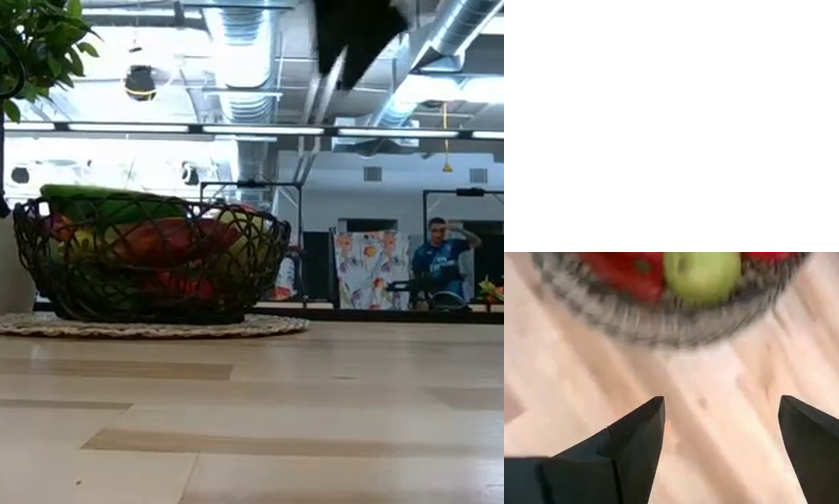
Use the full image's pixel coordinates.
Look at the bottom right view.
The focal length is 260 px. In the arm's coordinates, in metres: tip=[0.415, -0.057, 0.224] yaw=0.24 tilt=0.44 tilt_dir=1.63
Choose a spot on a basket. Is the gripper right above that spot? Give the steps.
Basket: pixel (673, 318)
Going straight down, the gripper lands at: (689, 389)
Gap right in the image ~ -0.023 m
Gap up in the image ~ 0.094 m
Image right, in the arm's axes = (cos(yaw), sin(yaw)) = (cos(0.24), sin(0.24)) = (0.971, 0.238)
Image up, in the arm's axes = (-sin(yaw), cos(yaw)) = (-0.238, 0.971)
Move = gap right * image right + gap up * image up = -0.023 * (0.971, 0.238) + 0.094 * (-0.238, 0.971) = (-0.045, 0.086) m
Target = tip + move = (0.415, -0.057) + (-0.045, 0.086) = (0.370, 0.029) m
Distance to move = sqrt((-0.045)**2 + 0.086**2) = 0.097 m
Lined up (within 0.02 m)? 0.097 >= 0.02, so no
